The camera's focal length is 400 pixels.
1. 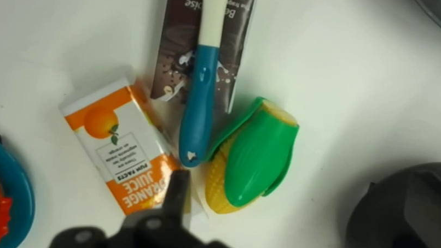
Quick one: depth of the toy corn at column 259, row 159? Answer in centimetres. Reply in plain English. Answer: The camera is separated from the toy corn at column 259, row 159 by 21.3 cm.
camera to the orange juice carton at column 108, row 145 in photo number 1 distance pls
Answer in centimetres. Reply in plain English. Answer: In camera coordinates, the orange juice carton at column 108, row 145 in photo number 1 has a depth of 20.5 cm.
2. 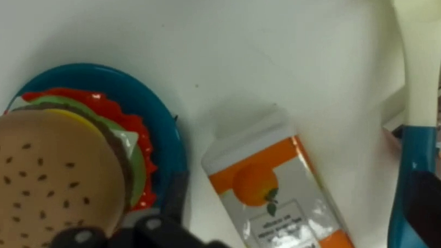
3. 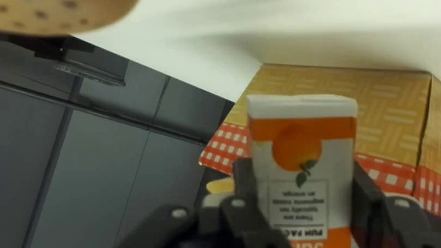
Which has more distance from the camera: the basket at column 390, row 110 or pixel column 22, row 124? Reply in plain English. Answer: Out of pixel column 22, row 124 and the basket at column 390, row 110, the one further from the camera is pixel column 22, row 124.
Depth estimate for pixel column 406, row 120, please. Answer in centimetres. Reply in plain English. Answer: The distance between the lens and pixel column 406, row 120 is 23.6 cm.
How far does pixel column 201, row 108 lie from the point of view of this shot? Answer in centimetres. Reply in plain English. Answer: The distance between the camera and pixel column 201, row 108 comes out to 299.8 cm.
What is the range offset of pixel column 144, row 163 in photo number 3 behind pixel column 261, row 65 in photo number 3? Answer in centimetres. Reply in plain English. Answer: How much farther pixel column 144, row 163 in photo number 3 is than pixel column 261, row 65 in photo number 3 from the camera: 247.2 cm.
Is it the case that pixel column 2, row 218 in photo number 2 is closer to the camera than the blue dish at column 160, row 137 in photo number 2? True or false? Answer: true
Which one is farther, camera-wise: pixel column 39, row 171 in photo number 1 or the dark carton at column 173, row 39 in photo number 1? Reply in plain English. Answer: Seen from the camera, of pixel column 39, row 171 in photo number 1 and the dark carton at column 173, row 39 in photo number 1 the further one is pixel column 39, row 171 in photo number 1.
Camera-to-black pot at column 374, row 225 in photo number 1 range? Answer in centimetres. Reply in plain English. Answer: Relative to the camera, the black pot at column 374, row 225 in photo number 1 sits at a depth of 24.9 cm.
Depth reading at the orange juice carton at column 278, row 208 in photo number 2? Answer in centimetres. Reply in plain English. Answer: The depth of the orange juice carton at column 278, row 208 in photo number 2 is 17.6 cm.
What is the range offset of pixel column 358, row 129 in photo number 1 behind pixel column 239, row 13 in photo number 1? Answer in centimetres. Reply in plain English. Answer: The difference in camera distance, pixel column 358, row 129 in photo number 1 minus pixel column 239, row 13 in photo number 1, is 5.5 cm.
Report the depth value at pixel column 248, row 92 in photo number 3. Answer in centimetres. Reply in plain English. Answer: The distance from the camera to pixel column 248, row 92 in photo number 3 is 33.6 cm.
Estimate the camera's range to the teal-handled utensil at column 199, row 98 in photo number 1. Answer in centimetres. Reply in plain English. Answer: The depth at the teal-handled utensil at column 199, row 98 in photo number 1 is 21.6 cm.
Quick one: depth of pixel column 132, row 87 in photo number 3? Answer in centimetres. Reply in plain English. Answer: Along the camera's viewing axis, pixel column 132, row 87 in photo number 3 is 265.0 cm out.
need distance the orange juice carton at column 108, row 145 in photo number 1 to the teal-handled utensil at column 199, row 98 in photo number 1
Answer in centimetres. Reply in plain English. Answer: The distance of the orange juice carton at column 108, row 145 in photo number 1 from the teal-handled utensil at column 199, row 98 in photo number 1 is about 5.3 cm.
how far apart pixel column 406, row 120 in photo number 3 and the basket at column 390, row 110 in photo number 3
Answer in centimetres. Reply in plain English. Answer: Straight-line distance, pixel column 406, row 120 in photo number 3 to the basket at column 390, row 110 in photo number 3: 1.2 cm.
